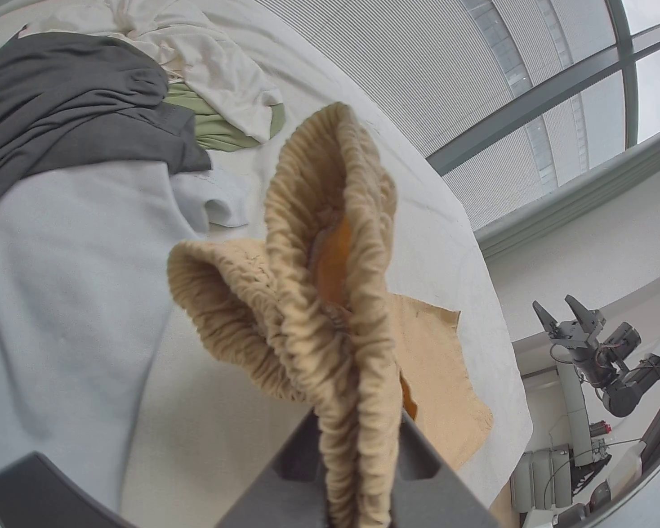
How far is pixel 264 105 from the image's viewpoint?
0.269 m

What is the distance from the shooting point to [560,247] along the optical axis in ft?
4.453

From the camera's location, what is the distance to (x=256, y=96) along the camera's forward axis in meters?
0.259

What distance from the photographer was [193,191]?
0.156 m

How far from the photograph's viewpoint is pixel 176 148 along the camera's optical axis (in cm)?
15.5

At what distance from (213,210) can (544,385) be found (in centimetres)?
280.7

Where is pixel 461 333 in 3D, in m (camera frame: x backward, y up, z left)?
(-0.436, -0.148, -0.276)

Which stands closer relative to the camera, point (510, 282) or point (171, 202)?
point (171, 202)

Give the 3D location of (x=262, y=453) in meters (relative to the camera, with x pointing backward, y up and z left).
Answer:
(-0.130, -0.129, 0.049)

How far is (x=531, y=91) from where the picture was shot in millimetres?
865

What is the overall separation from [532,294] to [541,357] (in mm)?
768

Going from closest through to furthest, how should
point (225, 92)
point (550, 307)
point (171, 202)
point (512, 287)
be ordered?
1. point (171, 202)
2. point (225, 92)
3. point (550, 307)
4. point (512, 287)

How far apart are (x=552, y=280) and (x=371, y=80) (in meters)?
1.914

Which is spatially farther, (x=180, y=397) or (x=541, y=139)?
(x=541, y=139)

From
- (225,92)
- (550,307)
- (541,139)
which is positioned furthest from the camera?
(550,307)

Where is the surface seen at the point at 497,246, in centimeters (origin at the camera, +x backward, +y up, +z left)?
(-165.1, 15.7, -139.0)

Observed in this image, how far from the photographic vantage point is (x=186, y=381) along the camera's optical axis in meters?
0.124

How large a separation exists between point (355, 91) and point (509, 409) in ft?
4.104

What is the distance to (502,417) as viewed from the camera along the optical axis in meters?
0.440

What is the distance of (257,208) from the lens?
0.729 ft

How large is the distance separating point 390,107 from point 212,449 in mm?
1422

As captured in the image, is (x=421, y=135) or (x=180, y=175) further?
(x=421, y=135)

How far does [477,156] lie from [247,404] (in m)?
1.608
